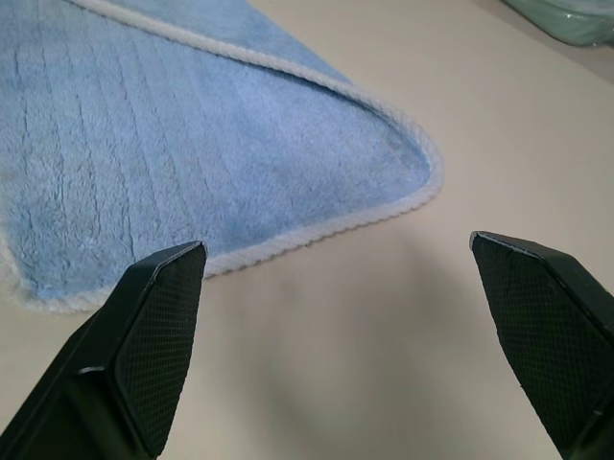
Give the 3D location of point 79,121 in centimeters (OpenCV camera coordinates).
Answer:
(-11.3, -5.5, 19.0)

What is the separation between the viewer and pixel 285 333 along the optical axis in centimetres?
14.6

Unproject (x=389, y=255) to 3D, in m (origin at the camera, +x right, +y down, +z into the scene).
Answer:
(0.041, 0.012, 0.177)

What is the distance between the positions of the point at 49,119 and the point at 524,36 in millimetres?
409

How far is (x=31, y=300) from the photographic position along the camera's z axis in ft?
0.457

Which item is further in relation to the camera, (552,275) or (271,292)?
(271,292)

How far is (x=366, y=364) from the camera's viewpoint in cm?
14.2

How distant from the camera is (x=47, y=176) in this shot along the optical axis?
16.9 cm

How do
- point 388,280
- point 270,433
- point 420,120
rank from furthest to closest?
point 420,120, point 388,280, point 270,433

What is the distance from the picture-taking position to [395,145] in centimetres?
22.5

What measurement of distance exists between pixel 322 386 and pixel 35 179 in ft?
0.499

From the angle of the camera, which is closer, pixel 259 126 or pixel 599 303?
pixel 599 303

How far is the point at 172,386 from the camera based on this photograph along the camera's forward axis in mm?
75

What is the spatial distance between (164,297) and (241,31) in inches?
9.85

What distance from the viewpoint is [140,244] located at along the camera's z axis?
158 mm

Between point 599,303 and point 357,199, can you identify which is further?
point 357,199

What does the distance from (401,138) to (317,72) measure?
7.0 cm

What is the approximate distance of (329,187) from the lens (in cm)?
19.6

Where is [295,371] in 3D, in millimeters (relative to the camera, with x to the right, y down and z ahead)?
(-2, 52, 137)

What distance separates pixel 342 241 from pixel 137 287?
4.73 inches

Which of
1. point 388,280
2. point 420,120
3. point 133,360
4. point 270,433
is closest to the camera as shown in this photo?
point 133,360

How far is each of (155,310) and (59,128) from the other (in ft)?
0.532

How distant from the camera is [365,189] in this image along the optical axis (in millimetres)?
200
